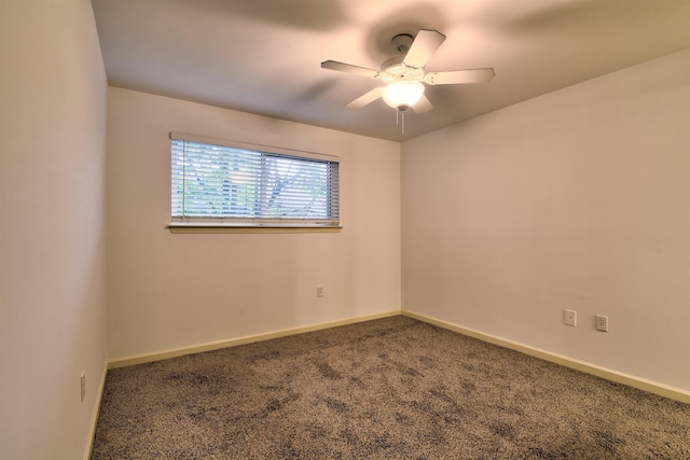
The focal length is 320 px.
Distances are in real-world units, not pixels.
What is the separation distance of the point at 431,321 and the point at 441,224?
114 cm

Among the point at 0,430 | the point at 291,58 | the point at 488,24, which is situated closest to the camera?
the point at 0,430

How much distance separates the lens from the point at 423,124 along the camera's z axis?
11.4 feet

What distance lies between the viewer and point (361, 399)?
205cm

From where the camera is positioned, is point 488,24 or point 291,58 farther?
point 291,58

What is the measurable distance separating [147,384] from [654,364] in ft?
11.5

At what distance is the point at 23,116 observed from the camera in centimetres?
78

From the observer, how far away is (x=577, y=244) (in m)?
2.53

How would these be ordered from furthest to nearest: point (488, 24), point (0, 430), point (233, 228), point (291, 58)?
point (233, 228)
point (291, 58)
point (488, 24)
point (0, 430)

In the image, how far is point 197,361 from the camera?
2623mm

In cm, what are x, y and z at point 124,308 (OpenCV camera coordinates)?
(-178, 63, 255)

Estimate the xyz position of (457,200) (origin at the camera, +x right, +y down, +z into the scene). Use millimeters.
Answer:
(1230, -318, 3457)

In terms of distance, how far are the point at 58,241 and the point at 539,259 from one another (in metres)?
3.16

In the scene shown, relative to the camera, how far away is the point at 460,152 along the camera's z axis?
3412 millimetres

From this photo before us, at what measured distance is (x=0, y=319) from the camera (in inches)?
25.3

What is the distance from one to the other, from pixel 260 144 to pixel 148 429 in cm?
242

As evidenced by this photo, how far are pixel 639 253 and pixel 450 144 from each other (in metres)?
1.94

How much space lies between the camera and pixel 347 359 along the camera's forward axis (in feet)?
8.82

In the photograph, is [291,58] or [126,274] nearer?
[291,58]

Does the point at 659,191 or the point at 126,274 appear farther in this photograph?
the point at 126,274

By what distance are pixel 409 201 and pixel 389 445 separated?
2.91 m

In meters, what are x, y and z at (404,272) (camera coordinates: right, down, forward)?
(0.78, 0.55, 4.12)

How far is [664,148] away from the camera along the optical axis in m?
2.11
